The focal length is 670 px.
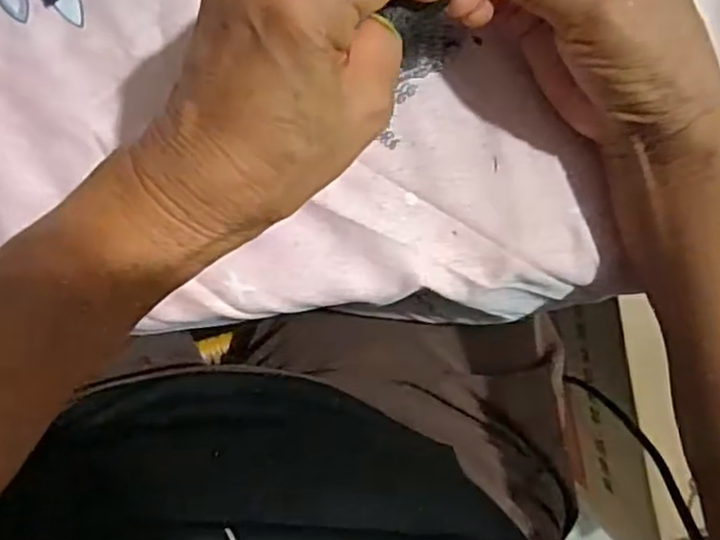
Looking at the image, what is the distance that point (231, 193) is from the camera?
211mm

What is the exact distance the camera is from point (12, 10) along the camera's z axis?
29.4cm

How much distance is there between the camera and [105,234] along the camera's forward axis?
0.217m

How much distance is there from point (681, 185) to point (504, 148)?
0.078 m

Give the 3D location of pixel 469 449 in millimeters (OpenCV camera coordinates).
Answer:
(67, 108, 427)

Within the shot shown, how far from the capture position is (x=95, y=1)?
298 millimetres

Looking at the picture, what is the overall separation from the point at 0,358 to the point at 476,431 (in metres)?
0.290

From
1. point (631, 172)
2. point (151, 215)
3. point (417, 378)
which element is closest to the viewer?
point (151, 215)

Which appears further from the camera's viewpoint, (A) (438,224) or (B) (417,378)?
(B) (417,378)

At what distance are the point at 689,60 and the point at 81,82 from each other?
0.259m

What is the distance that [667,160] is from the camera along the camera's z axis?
0.278 meters

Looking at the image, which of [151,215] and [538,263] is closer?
[151,215]

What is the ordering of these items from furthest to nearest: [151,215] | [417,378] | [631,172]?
1. [417,378]
2. [631,172]
3. [151,215]

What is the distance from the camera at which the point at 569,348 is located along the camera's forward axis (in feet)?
2.232

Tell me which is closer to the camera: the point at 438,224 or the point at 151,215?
the point at 151,215

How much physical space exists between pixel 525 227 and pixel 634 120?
0.070 metres

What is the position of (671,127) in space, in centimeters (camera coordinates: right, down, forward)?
(12.4, -5.7, 26.9)

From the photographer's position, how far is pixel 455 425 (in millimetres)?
428

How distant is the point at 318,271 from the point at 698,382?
0.568 ft

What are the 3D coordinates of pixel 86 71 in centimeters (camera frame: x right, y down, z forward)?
(-12.7, -9.3, 30.0)

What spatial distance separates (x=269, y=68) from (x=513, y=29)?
0.157 m

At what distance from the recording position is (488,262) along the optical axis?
32.1cm

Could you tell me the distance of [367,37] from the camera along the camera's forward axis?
223mm
